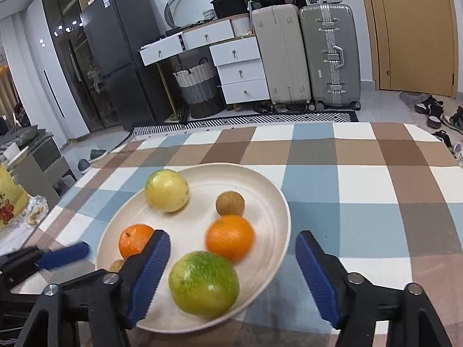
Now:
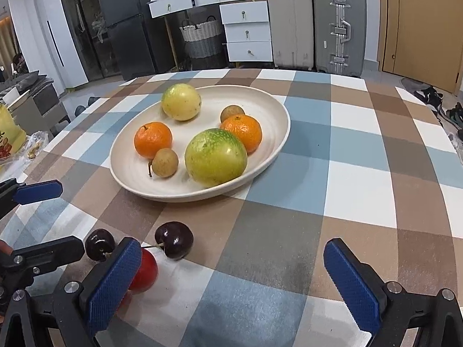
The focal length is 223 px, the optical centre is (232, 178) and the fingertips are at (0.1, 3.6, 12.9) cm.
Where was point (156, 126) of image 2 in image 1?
[139, 231]
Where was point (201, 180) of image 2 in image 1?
[189, 314]
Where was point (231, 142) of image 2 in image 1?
[213, 278]
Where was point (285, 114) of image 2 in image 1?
[283, 202]
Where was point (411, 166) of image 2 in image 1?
[433, 239]
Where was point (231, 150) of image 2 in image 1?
[215, 286]
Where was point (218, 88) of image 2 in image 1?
[207, 167]
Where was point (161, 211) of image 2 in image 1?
[152, 338]
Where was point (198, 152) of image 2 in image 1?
[180, 289]
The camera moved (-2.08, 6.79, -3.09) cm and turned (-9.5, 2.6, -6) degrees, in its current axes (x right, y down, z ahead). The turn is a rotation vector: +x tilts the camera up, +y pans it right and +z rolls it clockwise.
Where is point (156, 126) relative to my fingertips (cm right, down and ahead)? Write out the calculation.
Match in image 1: (139, 231)
Lens distortion: too large to triangulate
Depth ≈ 23.9 cm
Right of the camera ≈ -8.8 cm
Down from the camera ≈ -6.0 cm
Offset = (right, down, depth) − fingertips = (-8.8, -6.0, 23.9) − (0.1, 3.6, 12.9) = (-8.9, -9.6, 11.0) cm
Between the fingers? no
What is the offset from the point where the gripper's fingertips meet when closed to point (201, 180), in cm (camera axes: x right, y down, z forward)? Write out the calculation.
Match in image 1: (189, 314)
Lens distortion: too large to triangulate
Depth ≈ 18.2 cm
Right of the camera = (x − centre x) × depth / focal length = (201 − 232) × 18.2 / 223 = -2.5 cm
Down from the camera = (y − centre y) × depth / focal length = (180 − 178) × 18.2 / 223 = 0.2 cm
Offset = (right, down, depth) − fingertips = (-2.5, 0.2, 18.2) − (0.1, 3.6, 12.9) = (-2.6, -3.4, 5.3) cm
Between the fingers? no
